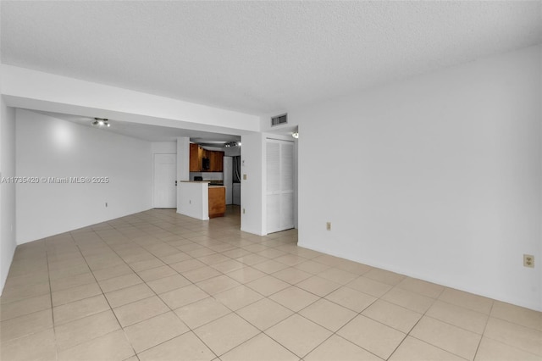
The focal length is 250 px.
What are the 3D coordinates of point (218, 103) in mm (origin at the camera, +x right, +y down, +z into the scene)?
(-881, -1276, 4188)

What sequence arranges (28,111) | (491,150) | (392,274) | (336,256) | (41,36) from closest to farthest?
(41,36) < (491,150) < (392,274) < (336,256) < (28,111)

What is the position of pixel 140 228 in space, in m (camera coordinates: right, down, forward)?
(-3.09, 1.13, 5.93)

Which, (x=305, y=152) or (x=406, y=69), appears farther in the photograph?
(x=305, y=152)

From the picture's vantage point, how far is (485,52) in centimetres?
250

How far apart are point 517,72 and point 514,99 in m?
0.26

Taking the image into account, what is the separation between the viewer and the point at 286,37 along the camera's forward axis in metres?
2.17

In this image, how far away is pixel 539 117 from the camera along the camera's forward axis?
232 cm

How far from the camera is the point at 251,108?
4523 millimetres

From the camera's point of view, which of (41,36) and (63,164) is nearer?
(41,36)

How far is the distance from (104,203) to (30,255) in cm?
285

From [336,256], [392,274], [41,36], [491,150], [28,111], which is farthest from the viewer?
[28,111]

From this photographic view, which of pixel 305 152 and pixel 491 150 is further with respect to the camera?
pixel 305 152

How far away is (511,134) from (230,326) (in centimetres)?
320

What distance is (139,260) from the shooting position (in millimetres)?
3777

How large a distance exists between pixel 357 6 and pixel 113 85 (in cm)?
306

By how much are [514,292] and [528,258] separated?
14.8 inches

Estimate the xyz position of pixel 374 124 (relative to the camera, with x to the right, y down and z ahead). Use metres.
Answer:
(1.42, -0.76, 3.45)

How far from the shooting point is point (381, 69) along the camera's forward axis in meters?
2.87

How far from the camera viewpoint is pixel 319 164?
415 cm

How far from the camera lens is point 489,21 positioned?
198 centimetres

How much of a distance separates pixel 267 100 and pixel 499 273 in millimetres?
3557

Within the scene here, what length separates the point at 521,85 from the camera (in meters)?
2.41
